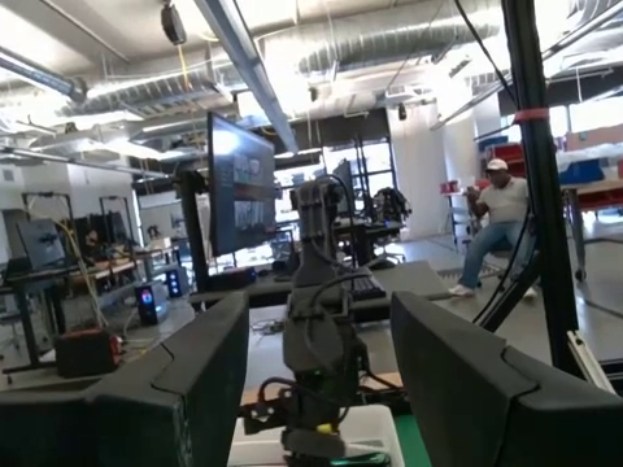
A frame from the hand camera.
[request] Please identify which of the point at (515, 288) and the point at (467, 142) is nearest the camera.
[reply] The point at (515, 288).
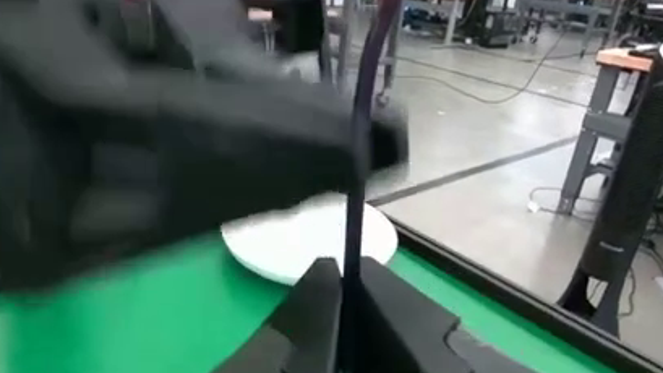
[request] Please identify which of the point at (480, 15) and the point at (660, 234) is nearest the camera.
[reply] The point at (660, 234).
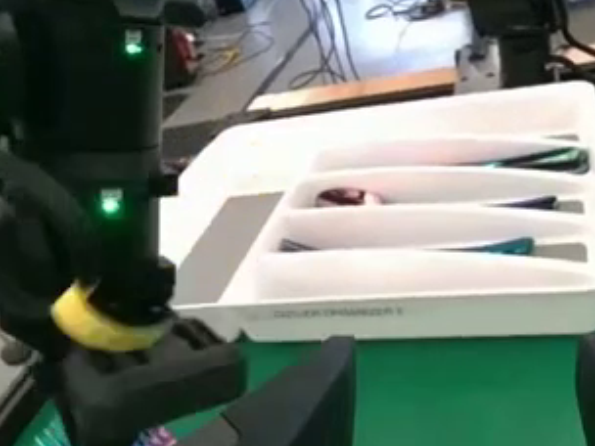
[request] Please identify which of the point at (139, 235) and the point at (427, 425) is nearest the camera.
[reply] The point at (139, 235).
